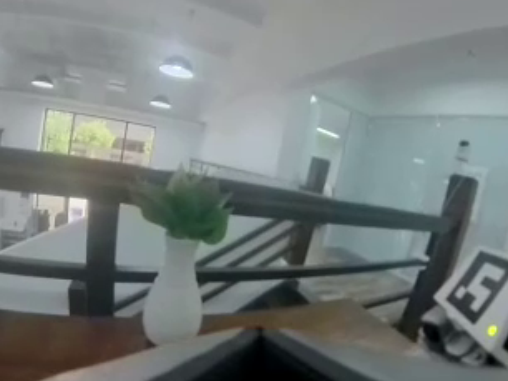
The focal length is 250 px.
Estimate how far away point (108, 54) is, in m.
4.461
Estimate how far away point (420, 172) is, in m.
3.197
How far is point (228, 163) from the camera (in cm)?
454.1
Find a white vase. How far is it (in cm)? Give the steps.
Pixel: (170, 311)
Endpoints: (150, 290), (198, 290)
Size in the image = 198 - 150 = 48 px
True size ~ 7.9 cm
Depth = focal length * true size / size in the image = 250 * 7.9 / 48 = 41.1 cm
